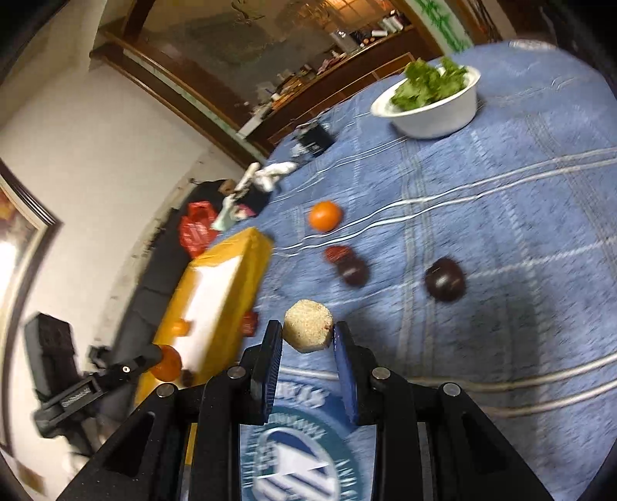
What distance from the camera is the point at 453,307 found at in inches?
4.87

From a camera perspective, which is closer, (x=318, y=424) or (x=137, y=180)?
(x=318, y=424)

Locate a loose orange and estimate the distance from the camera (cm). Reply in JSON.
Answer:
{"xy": [325, 216], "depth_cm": 24.9}

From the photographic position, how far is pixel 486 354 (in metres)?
0.093

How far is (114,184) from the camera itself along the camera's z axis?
3.698 feet

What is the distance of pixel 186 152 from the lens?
1.528 meters

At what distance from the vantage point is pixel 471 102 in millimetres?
159

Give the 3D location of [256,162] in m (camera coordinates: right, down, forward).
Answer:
(-0.375, -0.811, 1.699)

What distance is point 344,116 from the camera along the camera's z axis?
0.438 m

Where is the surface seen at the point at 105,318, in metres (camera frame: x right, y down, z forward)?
(-1.187, 0.313, 1.013)

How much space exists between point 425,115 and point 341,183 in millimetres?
144

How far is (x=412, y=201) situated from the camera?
0.195 m

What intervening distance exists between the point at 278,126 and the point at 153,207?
97.7cm

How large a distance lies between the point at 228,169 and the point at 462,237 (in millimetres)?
1944

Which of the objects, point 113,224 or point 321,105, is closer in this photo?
point 321,105

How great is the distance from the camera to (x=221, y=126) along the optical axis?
1455mm

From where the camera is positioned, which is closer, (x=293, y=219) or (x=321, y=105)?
(x=293, y=219)

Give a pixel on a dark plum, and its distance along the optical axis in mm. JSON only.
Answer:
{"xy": [353, 270], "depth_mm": 184}

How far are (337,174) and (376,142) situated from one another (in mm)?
76

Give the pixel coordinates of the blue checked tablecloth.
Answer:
[520, 192]

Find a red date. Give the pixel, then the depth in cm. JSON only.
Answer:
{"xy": [336, 253], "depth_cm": 21.2}
